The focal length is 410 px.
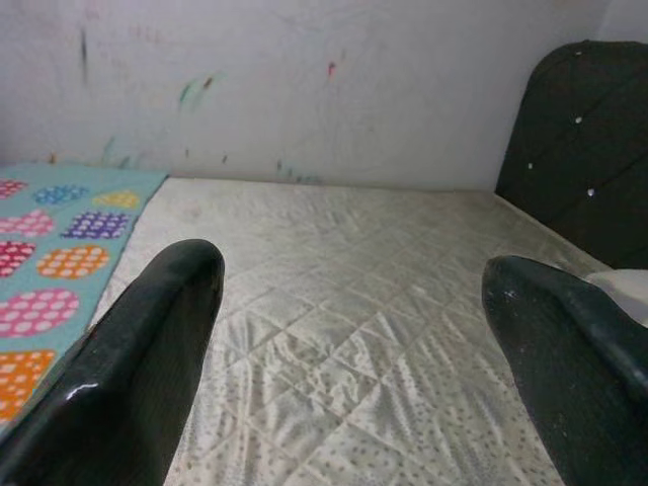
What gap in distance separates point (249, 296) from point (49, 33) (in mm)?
936

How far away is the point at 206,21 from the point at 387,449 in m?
1.151

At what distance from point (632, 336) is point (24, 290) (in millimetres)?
871

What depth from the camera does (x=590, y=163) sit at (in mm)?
1140

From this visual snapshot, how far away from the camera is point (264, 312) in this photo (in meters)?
0.738

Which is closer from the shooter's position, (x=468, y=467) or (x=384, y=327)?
(x=468, y=467)

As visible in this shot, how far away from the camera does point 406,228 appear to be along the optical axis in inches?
45.33

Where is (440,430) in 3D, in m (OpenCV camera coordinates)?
(0.155, 0.259, 0.557)

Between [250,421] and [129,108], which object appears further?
[129,108]

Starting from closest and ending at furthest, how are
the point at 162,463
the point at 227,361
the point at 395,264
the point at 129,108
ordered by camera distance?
the point at 162,463, the point at 227,361, the point at 395,264, the point at 129,108

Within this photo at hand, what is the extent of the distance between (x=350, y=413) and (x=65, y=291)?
54.3 centimetres

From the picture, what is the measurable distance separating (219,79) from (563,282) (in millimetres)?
1287

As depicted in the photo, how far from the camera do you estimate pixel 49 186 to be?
42.16 inches

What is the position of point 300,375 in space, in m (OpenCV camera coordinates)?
(-0.041, 0.202, 0.615)

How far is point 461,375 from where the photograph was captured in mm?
659

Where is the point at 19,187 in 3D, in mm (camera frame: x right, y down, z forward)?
(-782, -134, 1041)

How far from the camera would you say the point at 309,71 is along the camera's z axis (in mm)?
1246

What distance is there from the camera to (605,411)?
0.204 ft

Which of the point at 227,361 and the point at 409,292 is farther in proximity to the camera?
the point at 409,292

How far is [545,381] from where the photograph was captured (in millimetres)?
77

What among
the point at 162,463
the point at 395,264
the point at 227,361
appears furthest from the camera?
the point at 395,264

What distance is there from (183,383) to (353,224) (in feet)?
3.484

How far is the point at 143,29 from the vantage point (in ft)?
3.687
